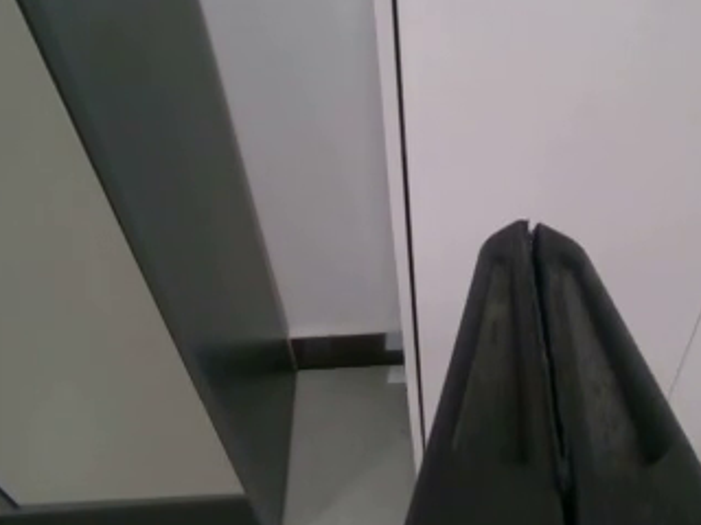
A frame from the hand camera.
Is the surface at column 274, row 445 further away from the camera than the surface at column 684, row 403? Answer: yes
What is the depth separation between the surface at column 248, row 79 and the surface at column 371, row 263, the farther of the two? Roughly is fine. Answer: Something like 17 centimeters.
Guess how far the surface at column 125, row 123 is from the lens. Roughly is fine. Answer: Around 48 centimeters.
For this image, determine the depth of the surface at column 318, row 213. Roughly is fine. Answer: About 82 centimeters.
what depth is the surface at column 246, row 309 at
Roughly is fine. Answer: 76 centimeters, roughly.
